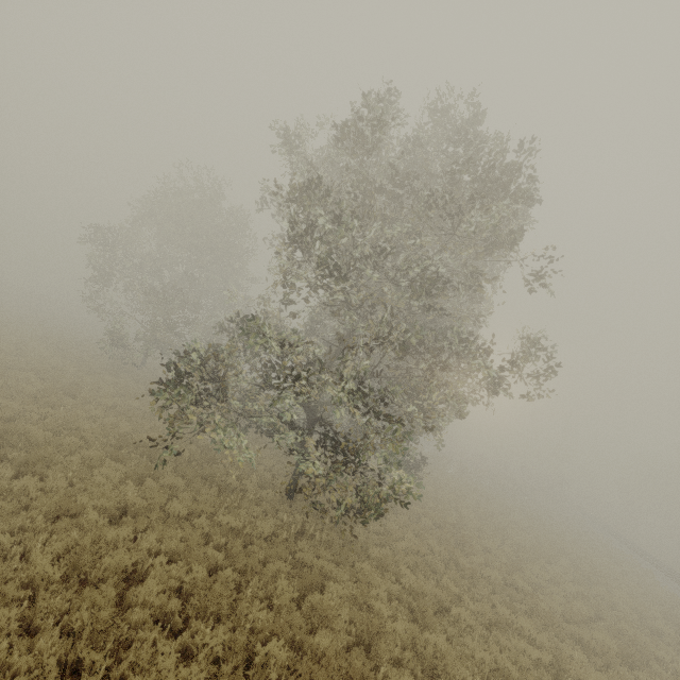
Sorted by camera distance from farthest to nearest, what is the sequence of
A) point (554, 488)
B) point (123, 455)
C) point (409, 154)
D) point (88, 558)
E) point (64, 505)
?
point (554, 488) → point (409, 154) → point (123, 455) → point (64, 505) → point (88, 558)

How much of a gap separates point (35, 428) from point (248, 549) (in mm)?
8004

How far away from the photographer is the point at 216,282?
30.0 m

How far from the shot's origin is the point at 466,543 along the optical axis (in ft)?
50.6

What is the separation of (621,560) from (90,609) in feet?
113

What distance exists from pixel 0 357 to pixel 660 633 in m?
31.6

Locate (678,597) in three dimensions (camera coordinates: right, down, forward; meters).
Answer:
(20.34, 15.49, 20.44)

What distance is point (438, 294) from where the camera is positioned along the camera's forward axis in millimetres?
9773

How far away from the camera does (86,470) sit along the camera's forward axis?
31.5 ft

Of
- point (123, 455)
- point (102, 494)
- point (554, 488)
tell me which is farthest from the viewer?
point (554, 488)

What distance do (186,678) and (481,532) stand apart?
1841 cm

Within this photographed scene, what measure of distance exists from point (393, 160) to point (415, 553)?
46.5ft

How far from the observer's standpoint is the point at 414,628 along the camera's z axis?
26.2 feet

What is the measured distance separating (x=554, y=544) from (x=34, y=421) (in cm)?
2877

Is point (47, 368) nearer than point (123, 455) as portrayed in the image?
No

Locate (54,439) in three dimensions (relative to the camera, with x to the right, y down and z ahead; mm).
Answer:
(-8686, 3025, 10352)

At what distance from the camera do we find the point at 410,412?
13.4 metres

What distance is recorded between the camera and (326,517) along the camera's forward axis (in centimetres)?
1309

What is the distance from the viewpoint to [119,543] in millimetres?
7527

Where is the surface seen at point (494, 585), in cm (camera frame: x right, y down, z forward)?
(577, 917, 1268)

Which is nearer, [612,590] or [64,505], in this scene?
[64,505]

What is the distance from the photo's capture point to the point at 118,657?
5348mm

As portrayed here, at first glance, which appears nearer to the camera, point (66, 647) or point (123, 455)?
point (66, 647)
